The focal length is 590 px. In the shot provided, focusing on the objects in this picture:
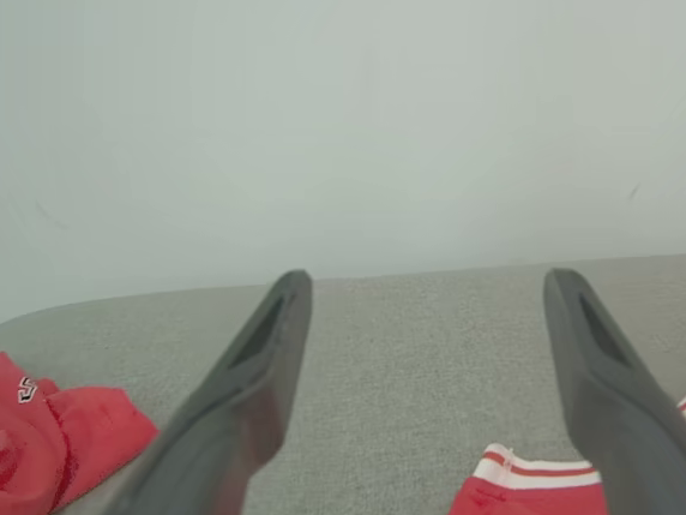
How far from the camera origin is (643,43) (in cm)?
50.8

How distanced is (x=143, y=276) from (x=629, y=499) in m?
0.599

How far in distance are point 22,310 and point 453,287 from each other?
46.5 centimetres

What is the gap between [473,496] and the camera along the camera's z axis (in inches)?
9.00

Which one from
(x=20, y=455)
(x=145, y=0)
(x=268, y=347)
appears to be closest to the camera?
(x=268, y=347)

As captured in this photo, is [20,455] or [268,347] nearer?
[268,347]

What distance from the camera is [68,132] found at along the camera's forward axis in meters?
0.564

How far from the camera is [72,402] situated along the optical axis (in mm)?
316

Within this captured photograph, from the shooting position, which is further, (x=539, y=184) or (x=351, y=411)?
(x=539, y=184)

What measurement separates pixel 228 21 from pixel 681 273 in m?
0.427

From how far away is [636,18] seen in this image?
500mm

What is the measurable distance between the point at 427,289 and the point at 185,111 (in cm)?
28.7

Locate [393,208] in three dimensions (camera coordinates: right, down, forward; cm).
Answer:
(5.2, -4.9, 58.0)

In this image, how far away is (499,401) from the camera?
29.4cm

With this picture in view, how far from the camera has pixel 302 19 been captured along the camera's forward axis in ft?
1.694

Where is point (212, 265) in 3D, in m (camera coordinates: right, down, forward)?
(-0.130, 0.009, 0.611)

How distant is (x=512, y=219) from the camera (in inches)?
22.82

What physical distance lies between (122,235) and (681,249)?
0.580m

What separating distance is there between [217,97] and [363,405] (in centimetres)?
34.9

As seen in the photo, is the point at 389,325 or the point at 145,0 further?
the point at 145,0

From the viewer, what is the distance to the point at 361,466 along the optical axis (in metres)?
0.268

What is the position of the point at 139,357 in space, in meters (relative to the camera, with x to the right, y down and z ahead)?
(-0.129, 0.064, 0.388)

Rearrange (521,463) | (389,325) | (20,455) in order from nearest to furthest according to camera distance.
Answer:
(521,463)
(20,455)
(389,325)
